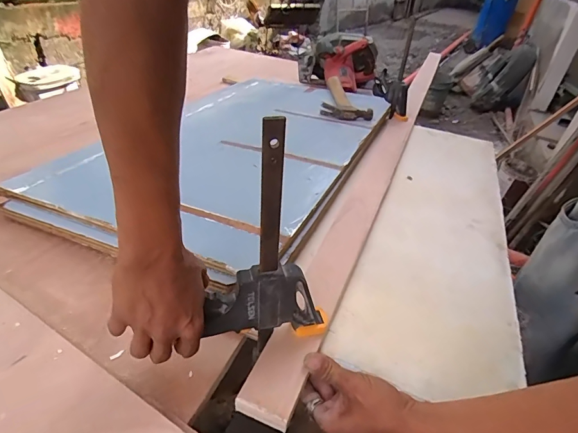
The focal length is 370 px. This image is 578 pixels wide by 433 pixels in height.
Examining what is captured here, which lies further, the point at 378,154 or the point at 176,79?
the point at 378,154

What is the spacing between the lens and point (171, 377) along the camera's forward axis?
1.353 ft

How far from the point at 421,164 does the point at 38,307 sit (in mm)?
780

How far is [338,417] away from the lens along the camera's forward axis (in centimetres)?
38.2

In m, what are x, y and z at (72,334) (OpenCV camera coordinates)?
(-0.259, 0.141, 0.447)

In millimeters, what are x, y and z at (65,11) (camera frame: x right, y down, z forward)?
(-1295, -1194, 2172)

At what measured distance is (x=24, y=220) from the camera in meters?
0.597

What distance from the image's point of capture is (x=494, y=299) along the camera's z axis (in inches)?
21.30

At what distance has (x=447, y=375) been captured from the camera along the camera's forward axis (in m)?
0.422

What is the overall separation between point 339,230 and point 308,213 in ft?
0.224

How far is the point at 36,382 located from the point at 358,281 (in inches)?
15.28

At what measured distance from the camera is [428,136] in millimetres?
1018

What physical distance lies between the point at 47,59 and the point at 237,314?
98.25 inches

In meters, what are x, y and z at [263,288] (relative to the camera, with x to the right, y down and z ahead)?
(-0.026, 0.072, 0.374)

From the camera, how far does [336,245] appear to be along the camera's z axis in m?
0.587

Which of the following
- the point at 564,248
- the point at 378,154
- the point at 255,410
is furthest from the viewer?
the point at 378,154

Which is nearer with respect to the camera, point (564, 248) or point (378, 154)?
point (564, 248)

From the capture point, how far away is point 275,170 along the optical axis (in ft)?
1.028

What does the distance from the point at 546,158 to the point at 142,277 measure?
2.522 m

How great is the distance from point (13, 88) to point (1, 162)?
1.541 metres

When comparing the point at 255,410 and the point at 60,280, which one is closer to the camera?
the point at 255,410

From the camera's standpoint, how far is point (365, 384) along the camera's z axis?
1.238 ft

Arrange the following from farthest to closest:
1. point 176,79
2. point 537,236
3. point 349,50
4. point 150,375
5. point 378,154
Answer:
point 537,236
point 349,50
point 378,154
point 150,375
point 176,79
